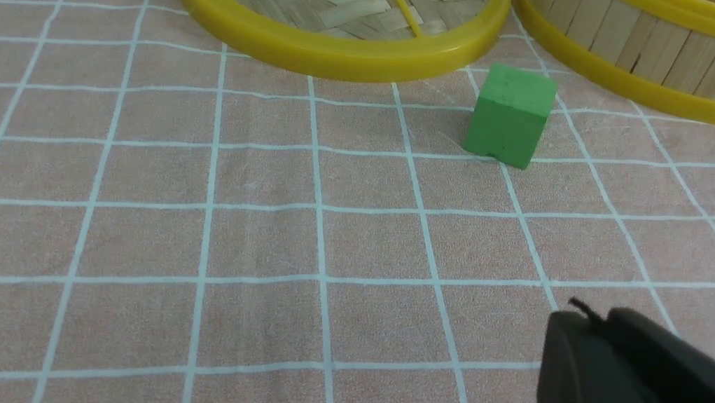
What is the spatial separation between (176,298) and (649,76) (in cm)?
29.6

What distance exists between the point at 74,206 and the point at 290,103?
0.401 feet

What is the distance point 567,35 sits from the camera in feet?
1.302

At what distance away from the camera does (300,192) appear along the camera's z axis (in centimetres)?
29.3

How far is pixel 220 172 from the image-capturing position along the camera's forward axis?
29.5cm

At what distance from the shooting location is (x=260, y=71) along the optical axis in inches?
13.92

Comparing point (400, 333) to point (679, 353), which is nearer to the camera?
point (679, 353)

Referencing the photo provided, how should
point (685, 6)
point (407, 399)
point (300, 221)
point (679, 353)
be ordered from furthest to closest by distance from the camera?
point (685, 6) → point (300, 221) → point (407, 399) → point (679, 353)

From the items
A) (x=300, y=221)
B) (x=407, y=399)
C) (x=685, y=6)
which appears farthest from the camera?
(x=685, y=6)

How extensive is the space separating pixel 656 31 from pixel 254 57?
0.746 ft

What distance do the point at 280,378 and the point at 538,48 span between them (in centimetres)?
28.9

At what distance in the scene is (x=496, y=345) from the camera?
25.1 cm

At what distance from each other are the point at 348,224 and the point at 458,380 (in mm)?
84

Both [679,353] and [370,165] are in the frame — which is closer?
[679,353]

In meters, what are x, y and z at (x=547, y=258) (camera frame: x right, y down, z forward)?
(0.086, 0.026, 0.287)

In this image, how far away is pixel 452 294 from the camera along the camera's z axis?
0.266 meters

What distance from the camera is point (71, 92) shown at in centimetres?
31.8

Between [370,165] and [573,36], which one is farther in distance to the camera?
[573,36]

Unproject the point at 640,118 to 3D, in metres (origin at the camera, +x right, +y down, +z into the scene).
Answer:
(0.167, -0.049, 0.377)

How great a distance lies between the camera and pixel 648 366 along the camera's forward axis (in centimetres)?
9.6

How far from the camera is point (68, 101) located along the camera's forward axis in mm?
312

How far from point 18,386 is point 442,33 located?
28.2 centimetres

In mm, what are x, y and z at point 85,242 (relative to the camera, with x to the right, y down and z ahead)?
(-110, 16, 256)
